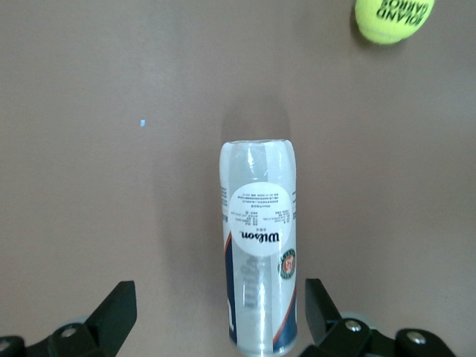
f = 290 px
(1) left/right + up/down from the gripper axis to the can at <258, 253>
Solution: right by 0.029 meters, then down by 0.020 meters
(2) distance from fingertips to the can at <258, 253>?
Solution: roughly 0.108 meters
